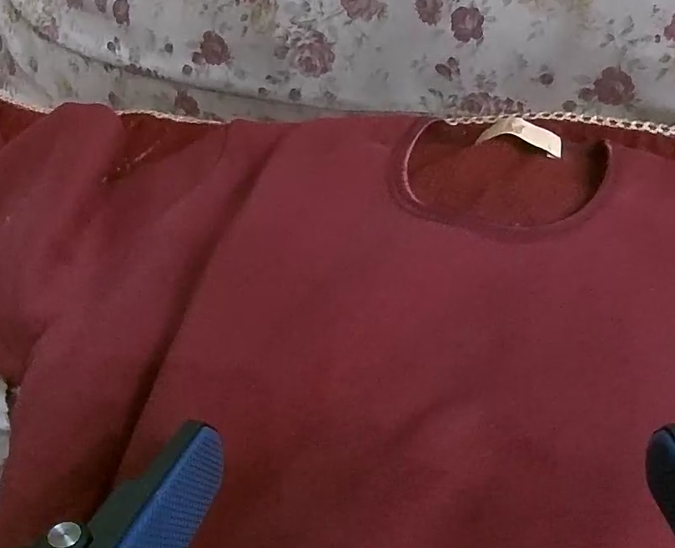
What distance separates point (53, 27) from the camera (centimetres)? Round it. 37cm
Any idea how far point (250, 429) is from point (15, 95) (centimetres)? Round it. 45cm
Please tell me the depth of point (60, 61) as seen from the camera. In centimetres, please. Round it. 38cm
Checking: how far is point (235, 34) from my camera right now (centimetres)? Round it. 32cm
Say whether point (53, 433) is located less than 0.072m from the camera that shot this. no
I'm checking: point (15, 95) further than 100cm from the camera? no
